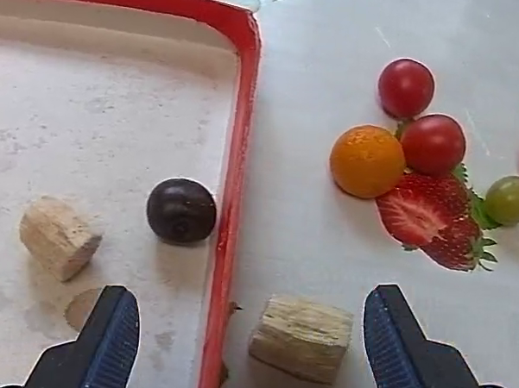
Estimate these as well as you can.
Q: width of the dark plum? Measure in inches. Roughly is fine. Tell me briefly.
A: Probably around 1 in.
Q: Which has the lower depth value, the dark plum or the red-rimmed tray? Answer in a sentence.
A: The dark plum is closest.
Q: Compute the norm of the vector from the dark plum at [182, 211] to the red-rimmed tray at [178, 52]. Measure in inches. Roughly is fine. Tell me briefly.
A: approx 5 in
